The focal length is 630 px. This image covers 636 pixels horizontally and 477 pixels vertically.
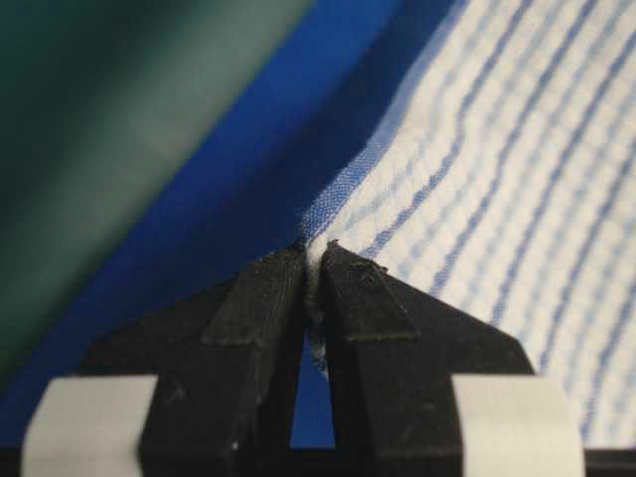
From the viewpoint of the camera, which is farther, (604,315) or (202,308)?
(604,315)

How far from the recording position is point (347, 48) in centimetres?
32.2

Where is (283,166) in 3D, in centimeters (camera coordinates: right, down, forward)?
(-1.3, -3.2, 29.8)

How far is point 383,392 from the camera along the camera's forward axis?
3.47 inches

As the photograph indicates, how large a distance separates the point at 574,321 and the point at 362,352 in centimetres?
21.3

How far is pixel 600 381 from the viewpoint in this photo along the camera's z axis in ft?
0.876

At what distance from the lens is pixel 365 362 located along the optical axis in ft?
0.299

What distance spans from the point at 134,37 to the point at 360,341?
0.770 ft

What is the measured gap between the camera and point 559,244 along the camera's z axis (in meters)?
0.286

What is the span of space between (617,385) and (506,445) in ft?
0.737

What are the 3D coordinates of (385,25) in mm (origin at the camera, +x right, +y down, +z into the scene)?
(38, -108, 327)

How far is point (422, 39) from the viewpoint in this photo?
319 millimetres

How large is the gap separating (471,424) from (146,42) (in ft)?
0.838

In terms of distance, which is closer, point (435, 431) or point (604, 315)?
point (435, 431)

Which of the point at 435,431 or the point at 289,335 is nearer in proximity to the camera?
the point at 435,431

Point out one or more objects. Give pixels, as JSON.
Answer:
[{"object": "cloth", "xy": [497, 149]}]

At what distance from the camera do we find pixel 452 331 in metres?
0.097

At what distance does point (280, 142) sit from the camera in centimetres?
30.2
